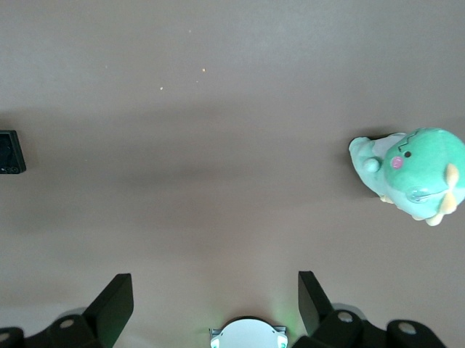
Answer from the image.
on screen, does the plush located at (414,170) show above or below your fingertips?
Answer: above
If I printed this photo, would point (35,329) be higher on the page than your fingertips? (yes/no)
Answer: no
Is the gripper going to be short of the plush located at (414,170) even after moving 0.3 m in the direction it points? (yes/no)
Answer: no
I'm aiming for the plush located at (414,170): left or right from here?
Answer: right
